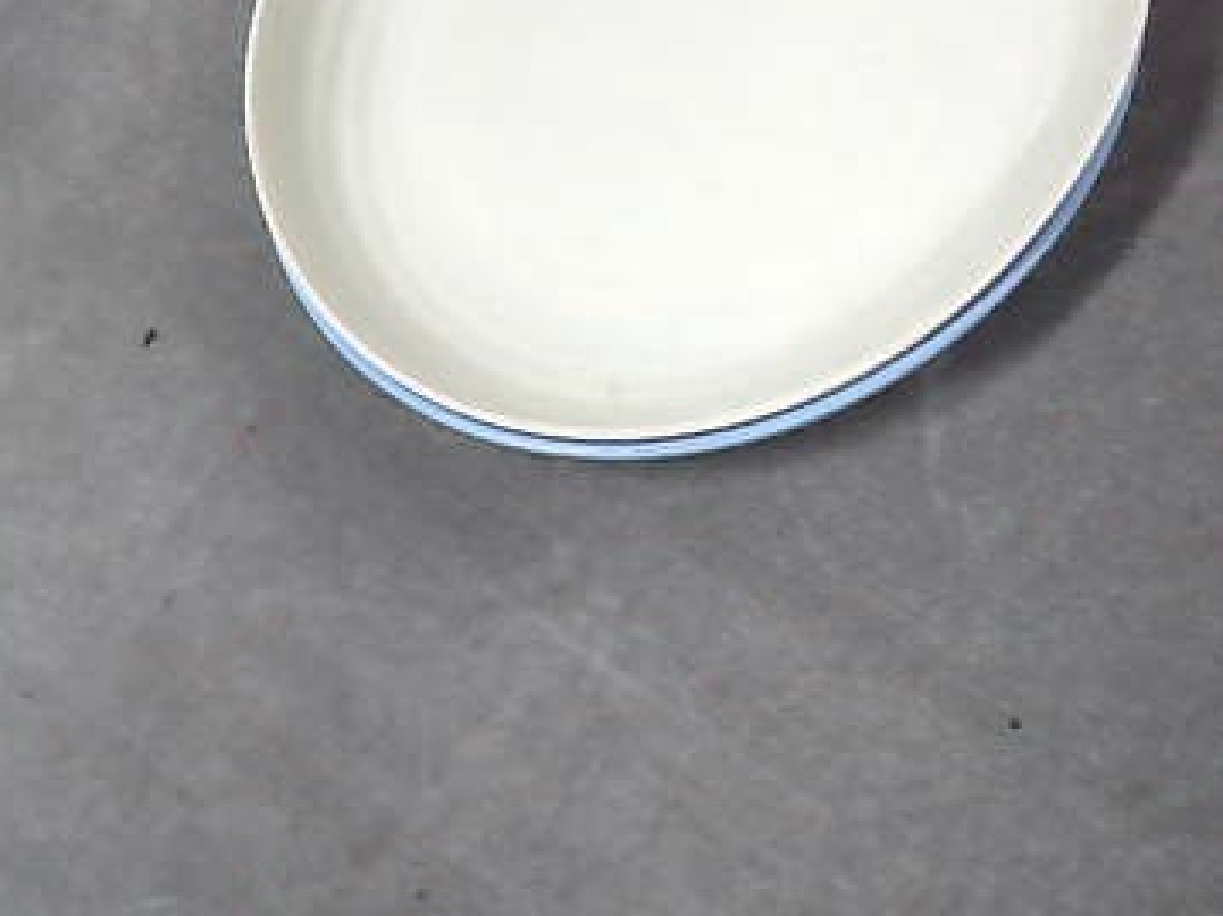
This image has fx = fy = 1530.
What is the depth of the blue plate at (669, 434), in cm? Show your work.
True size ≈ 19.4 cm
Edge pixels: (246, 129), (1119, 129)
Apparent size = 1119 - 246 = 873 px
Distance = focal length * true size / apparent size = 1530 * 19.4 / 873 = 34.0 cm
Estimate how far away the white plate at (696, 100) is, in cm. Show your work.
True size ≈ 19.4 cm
Edge pixels: (246, 129), (1119, 129)
Apparent size = 1119 - 246 = 873 px
Distance = focal length * true size / apparent size = 1530 * 19.4 / 873 = 34.0 cm
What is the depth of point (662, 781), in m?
0.33
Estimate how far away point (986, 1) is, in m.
0.34
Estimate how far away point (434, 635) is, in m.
0.35
